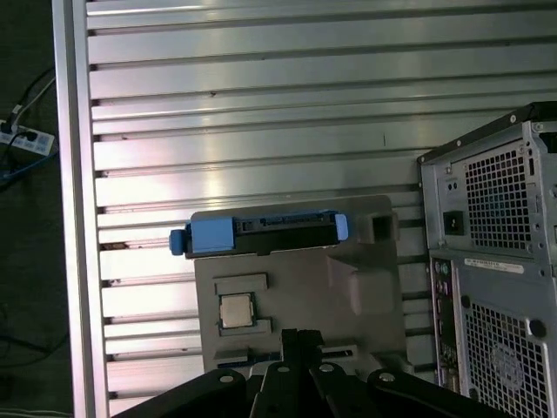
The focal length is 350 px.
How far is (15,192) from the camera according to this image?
3.883 feet

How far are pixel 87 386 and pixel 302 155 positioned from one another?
0.34m

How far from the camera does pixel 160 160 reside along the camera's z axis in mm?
379

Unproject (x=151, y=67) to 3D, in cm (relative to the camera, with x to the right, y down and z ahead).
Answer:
(-14.0, -16.3, 38.4)

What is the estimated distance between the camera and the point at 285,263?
0.37 meters

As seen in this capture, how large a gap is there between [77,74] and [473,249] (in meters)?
0.45

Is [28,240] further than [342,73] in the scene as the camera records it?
Yes

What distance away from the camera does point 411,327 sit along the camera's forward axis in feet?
1.24

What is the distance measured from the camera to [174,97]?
38.3 centimetres

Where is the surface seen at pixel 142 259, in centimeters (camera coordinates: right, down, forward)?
(-14.6, 5.1, 37.4)

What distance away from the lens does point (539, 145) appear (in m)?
0.21

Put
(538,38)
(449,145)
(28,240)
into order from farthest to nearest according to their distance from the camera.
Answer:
(28,240)
(538,38)
(449,145)

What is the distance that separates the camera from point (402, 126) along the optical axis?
1.267ft

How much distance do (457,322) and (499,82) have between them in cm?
27.7

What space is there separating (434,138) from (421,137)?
15 millimetres

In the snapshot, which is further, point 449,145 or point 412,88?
point 412,88

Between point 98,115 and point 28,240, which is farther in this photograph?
point 28,240

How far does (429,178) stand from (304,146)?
0.14 metres

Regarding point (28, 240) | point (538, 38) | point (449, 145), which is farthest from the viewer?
point (28, 240)

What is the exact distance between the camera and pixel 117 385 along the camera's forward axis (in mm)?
368

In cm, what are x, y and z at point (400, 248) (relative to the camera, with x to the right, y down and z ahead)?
(13.7, 3.9, 38.0)

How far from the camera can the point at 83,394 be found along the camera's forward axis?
1.196 feet

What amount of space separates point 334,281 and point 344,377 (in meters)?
0.26
